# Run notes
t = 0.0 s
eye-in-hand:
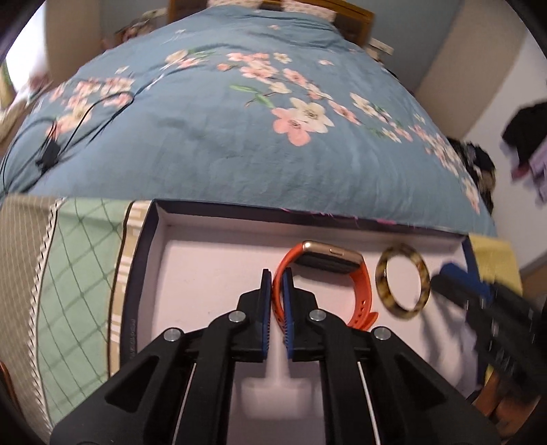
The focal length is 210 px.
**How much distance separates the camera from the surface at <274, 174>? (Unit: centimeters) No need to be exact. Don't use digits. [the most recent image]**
twenty-nine centimetres

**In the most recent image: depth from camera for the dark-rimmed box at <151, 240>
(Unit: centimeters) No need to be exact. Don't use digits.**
eleven centimetres

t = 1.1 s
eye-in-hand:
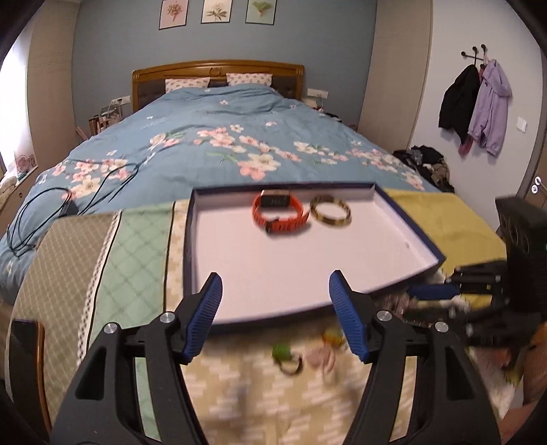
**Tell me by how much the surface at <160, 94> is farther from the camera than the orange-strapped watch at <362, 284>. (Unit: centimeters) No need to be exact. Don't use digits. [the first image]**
sixteen centimetres

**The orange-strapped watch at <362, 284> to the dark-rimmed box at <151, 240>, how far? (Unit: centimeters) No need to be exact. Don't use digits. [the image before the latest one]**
fourteen centimetres

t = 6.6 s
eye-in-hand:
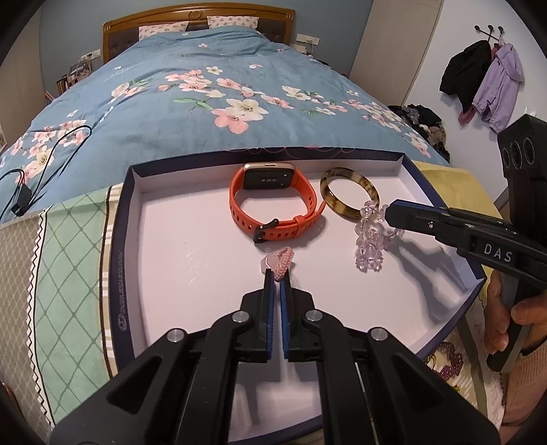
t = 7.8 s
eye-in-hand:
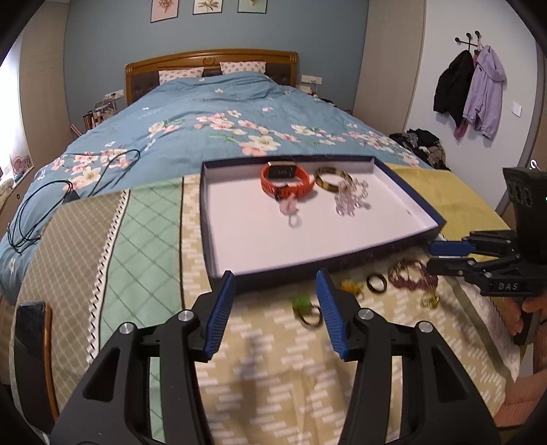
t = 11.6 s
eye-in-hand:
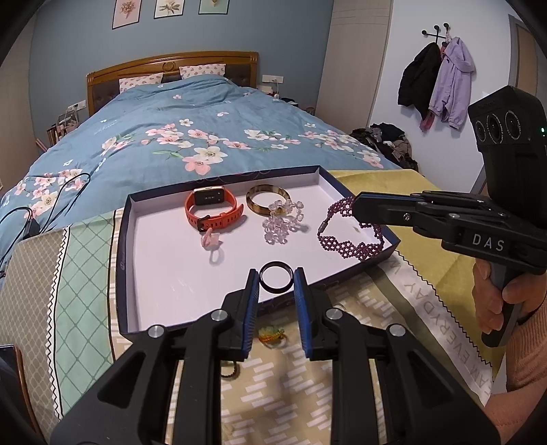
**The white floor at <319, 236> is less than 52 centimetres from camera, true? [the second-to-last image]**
yes

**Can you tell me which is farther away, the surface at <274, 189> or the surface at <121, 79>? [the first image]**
the surface at <121, 79>

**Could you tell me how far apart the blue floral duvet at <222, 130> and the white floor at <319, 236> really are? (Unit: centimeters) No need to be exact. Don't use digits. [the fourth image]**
forty-nine centimetres

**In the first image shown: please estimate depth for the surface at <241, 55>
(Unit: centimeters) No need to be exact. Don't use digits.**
forty-two centimetres

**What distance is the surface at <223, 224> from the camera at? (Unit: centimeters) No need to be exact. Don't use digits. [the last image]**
twenty-four centimetres

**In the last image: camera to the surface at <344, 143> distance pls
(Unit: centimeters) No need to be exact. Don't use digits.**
eighty-three centimetres

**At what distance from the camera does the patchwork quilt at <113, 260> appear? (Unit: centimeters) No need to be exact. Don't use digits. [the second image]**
nineteen centimetres

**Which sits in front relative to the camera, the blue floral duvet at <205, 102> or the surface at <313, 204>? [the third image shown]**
the surface at <313, 204>

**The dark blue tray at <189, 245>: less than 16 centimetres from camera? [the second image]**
no

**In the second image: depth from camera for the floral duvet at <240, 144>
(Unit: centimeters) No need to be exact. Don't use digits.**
sixty-four centimetres

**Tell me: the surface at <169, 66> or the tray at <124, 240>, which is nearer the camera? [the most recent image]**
the tray at <124, 240>

